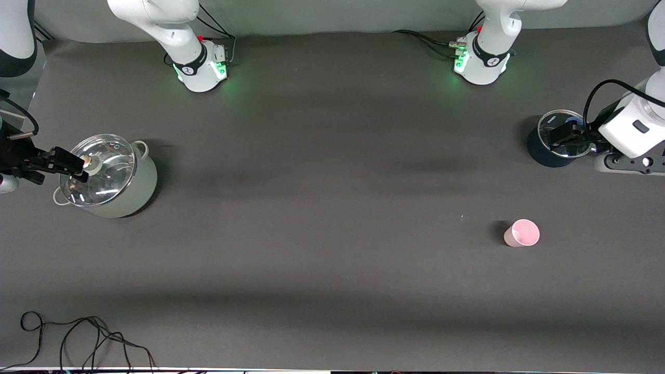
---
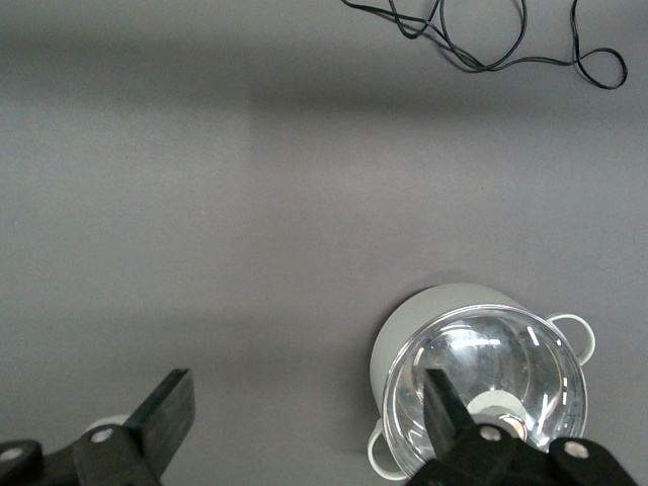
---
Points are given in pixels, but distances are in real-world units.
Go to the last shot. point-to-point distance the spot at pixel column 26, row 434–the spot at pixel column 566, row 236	0.864 m
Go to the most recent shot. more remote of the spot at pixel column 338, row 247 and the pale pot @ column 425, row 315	the spot at pixel column 338, row 247
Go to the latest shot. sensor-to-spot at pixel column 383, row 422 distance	0.458 m
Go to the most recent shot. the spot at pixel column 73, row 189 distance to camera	0.566 m
